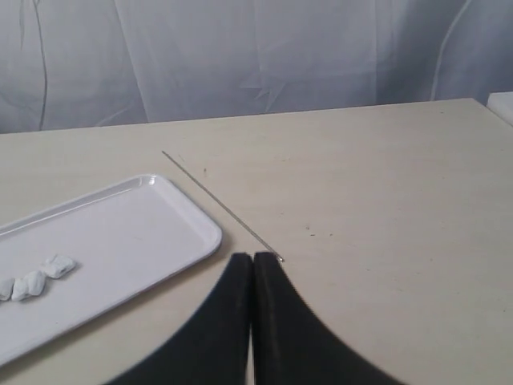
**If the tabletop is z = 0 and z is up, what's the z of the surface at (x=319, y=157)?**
0.0 cm

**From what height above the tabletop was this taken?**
26.6 cm

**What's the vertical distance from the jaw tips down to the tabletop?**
17.6 cm

